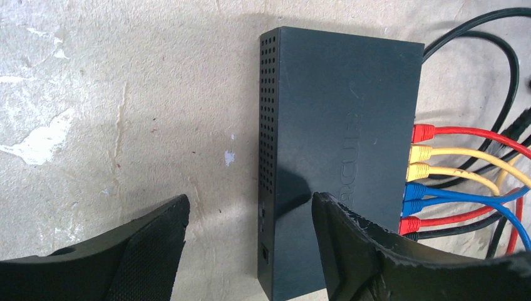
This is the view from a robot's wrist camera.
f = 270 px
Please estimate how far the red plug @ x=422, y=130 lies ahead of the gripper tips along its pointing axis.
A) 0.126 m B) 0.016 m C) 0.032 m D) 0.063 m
D
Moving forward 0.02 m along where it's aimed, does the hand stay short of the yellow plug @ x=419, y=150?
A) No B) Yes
B
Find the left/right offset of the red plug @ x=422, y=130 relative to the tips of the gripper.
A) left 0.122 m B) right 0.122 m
B
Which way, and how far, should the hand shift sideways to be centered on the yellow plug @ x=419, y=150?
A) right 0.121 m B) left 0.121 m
A
